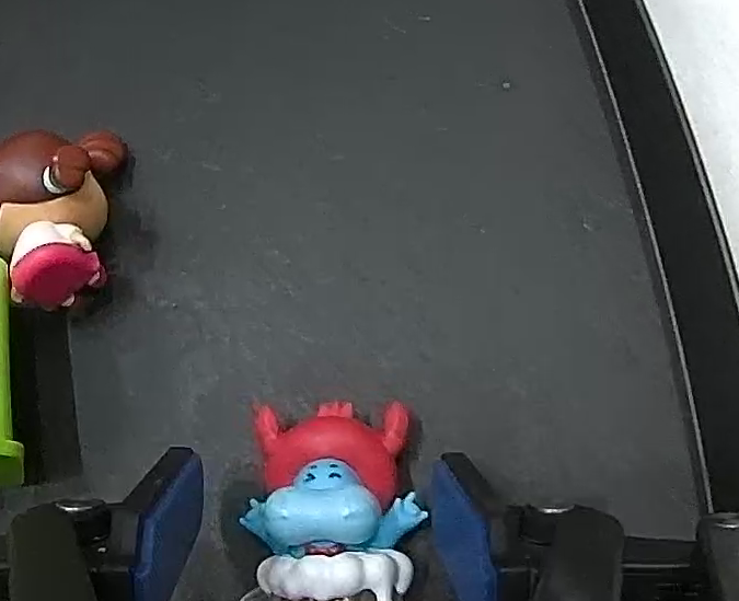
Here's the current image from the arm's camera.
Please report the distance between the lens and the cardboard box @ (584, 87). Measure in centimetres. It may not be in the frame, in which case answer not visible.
not visible

The black tray @ (402, 77) from point (585, 221), distance, in centimetres? It may not be in the frame, in which case answer not visible.
6.0 cm.

Quick one: depth of point (720, 485), in centimetres?
15.9 cm.

Point to the brown-haired doll, then give the depth in centimetres. It may not be in the frame, in which case answer not visible.
(52, 219), 18.2 cm

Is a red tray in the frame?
Nope.

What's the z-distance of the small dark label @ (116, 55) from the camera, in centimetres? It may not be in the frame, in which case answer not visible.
not visible

depth of point (555, 339)
Measure in centimetres.
18.2 cm.

